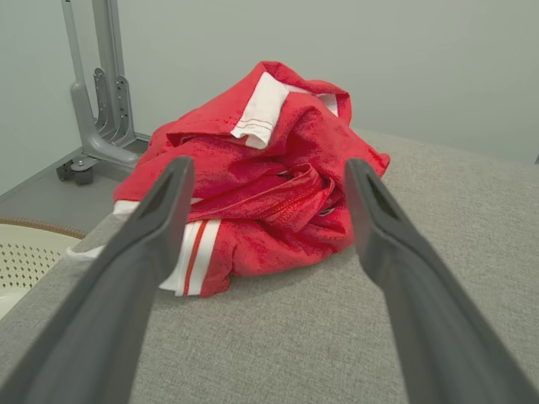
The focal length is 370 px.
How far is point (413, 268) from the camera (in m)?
0.071
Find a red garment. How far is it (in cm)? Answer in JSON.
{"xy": [269, 140], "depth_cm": 24.1}
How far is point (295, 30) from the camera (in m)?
0.771
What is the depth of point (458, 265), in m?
0.283
